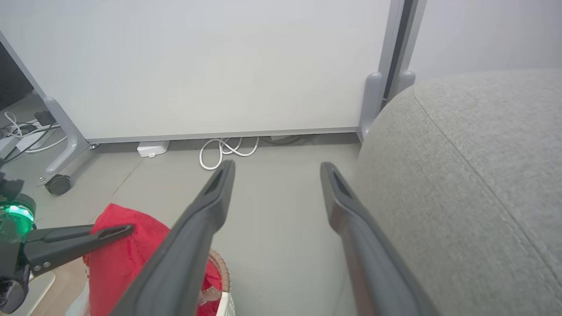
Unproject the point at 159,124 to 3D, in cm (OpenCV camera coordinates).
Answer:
(-37.4, -10.0, 66.6)

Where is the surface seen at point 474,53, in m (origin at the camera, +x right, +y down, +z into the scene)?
(0.462, -0.244, 0.486)

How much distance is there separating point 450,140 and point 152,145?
32.09 inches

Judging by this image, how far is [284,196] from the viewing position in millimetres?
567

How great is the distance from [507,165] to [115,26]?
71.7cm

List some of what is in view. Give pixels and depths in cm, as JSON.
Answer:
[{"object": "clothing", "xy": [113, 259], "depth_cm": 20.8}, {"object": "seat", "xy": [474, 175], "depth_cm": 14.8}, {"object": "pale panel", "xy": [197, 66], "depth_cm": 54.2}]

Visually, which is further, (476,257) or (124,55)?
(124,55)

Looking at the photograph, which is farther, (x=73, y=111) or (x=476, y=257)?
(x=73, y=111)

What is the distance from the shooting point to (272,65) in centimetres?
53.3

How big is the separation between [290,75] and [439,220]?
1.562 ft

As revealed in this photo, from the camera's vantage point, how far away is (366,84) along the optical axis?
0.552 metres

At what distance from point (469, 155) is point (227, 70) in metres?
0.524

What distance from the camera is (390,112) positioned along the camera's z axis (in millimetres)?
276

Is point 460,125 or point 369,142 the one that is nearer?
point 460,125

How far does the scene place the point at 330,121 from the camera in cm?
62.9

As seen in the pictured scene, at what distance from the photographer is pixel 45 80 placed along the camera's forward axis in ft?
1.913

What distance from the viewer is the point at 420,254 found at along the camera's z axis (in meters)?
0.164

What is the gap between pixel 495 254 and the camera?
0.380 feet
